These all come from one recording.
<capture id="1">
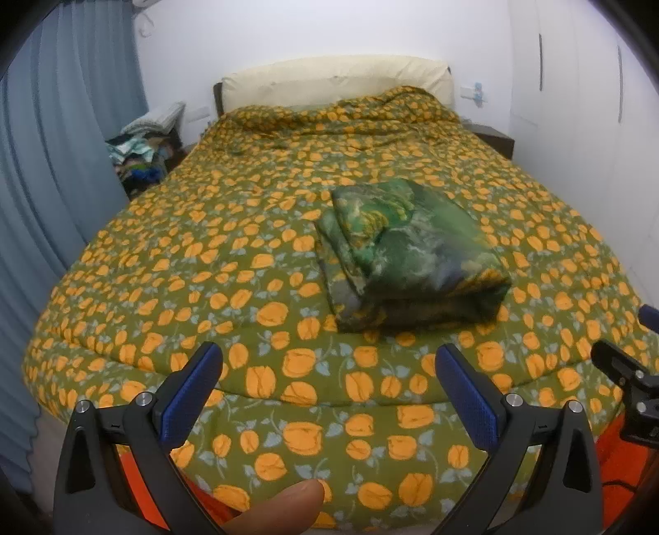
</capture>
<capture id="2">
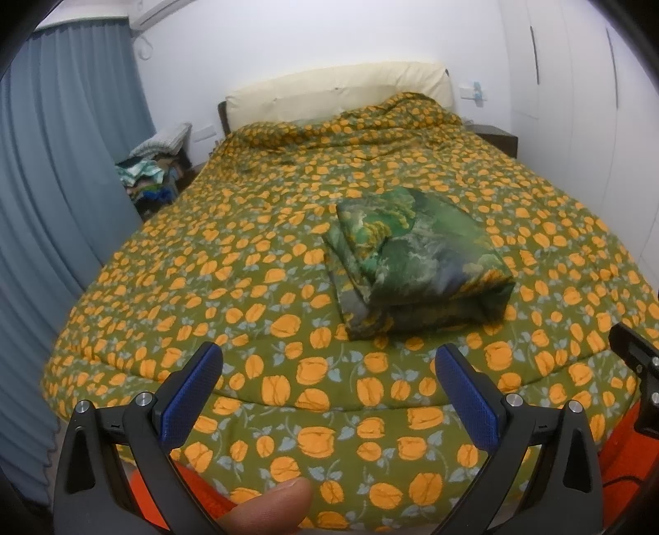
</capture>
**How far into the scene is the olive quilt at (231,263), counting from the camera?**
The olive quilt at (231,263) is at a depth of 23.2 in.

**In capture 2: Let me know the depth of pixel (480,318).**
The picture puts pixel (480,318) at a depth of 13.7 in.

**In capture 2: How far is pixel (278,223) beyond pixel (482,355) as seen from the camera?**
The additional distance from the camera to pixel (278,223), beyond pixel (482,355), is 14.5 in.

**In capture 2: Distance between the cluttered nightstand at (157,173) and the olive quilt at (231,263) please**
The straight-line distance between the cluttered nightstand at (157,173) and the olive quilt at (231,263) is 61.9 in.

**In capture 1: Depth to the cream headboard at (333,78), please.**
The depth of the cream headboard at (333,78) is 51.0 in.

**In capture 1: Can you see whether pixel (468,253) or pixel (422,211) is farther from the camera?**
Checking pixel (468,253) against pixel (422,211), the farther from the camera turns out to be pixel (422,211).

